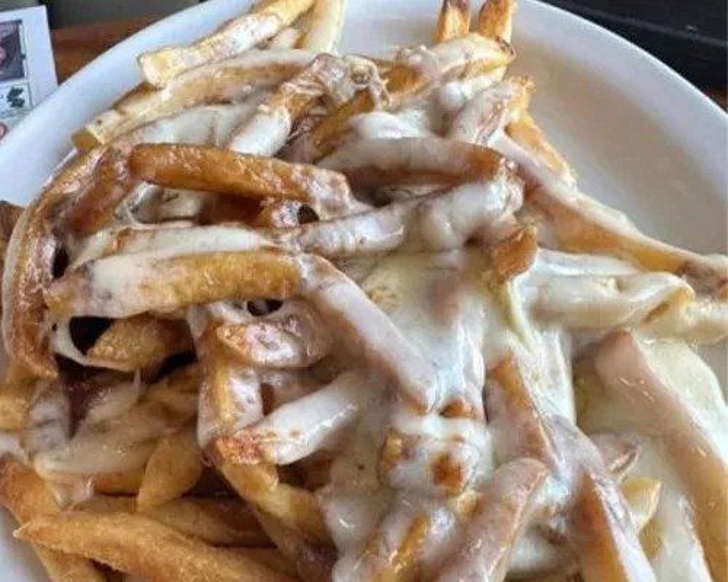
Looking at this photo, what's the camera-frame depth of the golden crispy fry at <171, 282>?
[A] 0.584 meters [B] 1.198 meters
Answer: A
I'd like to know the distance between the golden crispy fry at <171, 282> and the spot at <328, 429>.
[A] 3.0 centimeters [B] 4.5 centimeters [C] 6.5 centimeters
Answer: C
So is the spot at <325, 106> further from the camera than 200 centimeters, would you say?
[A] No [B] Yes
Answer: A
